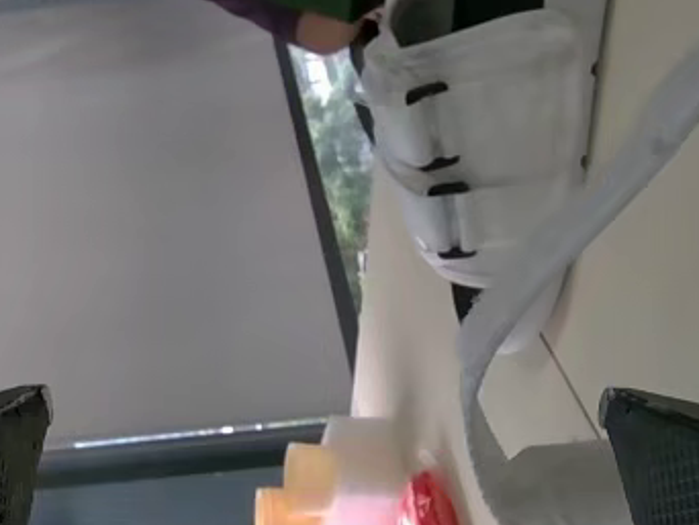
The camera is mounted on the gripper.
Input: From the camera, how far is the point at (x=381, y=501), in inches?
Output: ~20.5 in.
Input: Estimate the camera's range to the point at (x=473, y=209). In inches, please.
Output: ~9.6 in.
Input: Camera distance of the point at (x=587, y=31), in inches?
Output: ~9.0 in.
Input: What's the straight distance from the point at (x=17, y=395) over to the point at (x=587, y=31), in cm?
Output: ~18.7 cm.
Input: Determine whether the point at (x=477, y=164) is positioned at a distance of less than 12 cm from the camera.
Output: No.
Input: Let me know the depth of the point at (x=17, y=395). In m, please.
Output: ~0.090 m.
